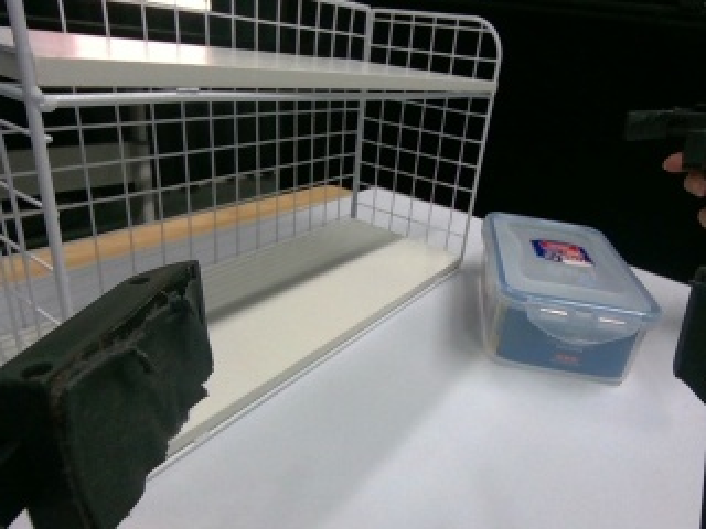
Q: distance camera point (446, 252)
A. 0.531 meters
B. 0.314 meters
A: A
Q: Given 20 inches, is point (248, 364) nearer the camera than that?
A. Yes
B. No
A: A
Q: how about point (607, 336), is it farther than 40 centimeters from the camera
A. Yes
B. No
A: B
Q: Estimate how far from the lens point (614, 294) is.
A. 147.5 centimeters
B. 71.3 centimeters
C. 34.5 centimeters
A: C
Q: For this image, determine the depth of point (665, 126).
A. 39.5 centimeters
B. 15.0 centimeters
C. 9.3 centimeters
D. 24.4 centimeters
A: A
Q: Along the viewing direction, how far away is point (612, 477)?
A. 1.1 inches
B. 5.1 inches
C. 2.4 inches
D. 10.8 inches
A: D
